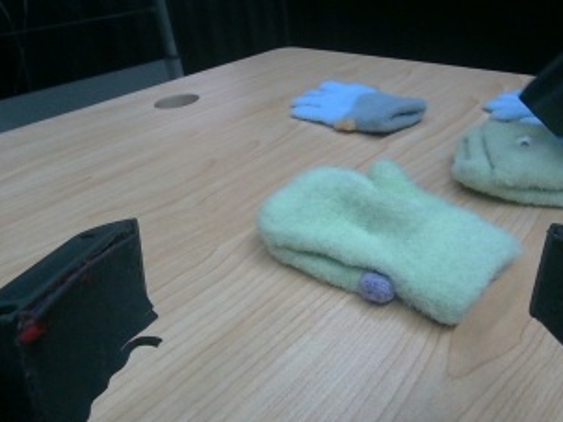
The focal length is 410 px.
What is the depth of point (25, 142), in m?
0.385
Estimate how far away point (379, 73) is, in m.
0.468
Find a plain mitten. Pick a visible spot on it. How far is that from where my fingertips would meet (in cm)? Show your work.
Where the fingertips would meet: at (335, 250), depth ≈ 11.4 cm
Plain mitten: at (385, 242), depth ≈ 18.1 cm
Forward = object depth - fingertip depth = 18.1 - 11.4 = 6.7 cm
Right of the fingertips ≈ 2.8 cm
Down from the fingertips ≈ 0.1 cm
Distance = √(forward² + right² + down²) = √(6.7² + 2.8² + 0.1²) = 7.3 cm
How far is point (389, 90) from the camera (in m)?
0.414
